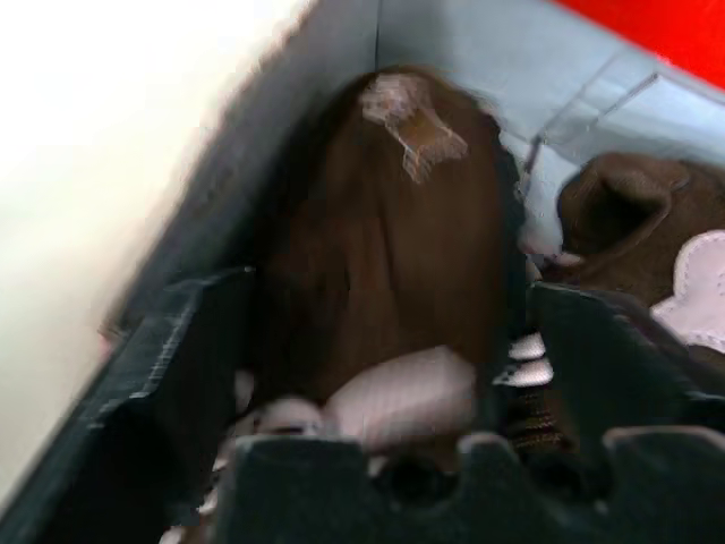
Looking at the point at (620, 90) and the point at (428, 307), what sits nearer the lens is the point at (428, 307).
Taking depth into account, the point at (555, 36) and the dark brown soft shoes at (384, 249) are 9.4 cm apart.
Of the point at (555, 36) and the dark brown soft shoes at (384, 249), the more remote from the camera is the point at (555, 36).
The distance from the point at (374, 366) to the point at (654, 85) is 12.7 cm.
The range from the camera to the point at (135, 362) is 6.1 cm.
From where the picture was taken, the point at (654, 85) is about 14.0 cm away.
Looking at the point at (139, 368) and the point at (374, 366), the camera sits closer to the point at (139, 368).
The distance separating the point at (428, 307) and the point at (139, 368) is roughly 6.9 cm.
